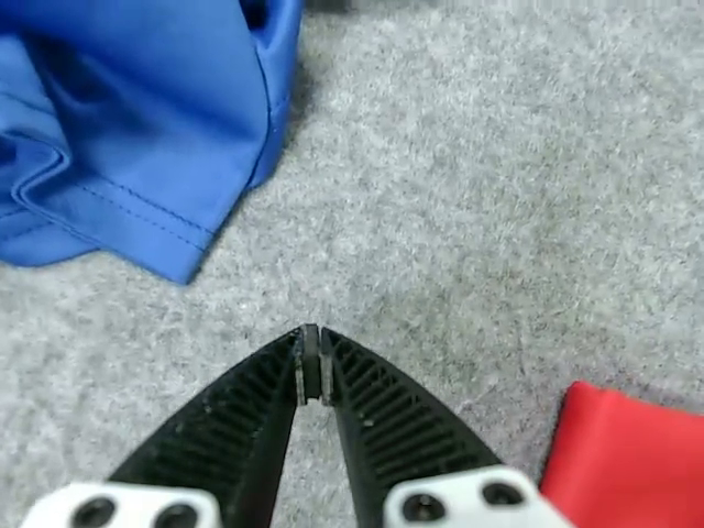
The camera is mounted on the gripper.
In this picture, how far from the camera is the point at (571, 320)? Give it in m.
0.177 metres
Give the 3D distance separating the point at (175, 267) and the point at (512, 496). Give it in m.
0.117 metres
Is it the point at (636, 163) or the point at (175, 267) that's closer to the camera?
the point at (175, 267)
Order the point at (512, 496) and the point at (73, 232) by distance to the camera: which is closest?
the point at (512, 496)
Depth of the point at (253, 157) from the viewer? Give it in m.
0.156 metres
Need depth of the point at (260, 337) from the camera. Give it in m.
0.164 metres
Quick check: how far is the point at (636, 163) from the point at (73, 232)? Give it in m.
0.194 metres
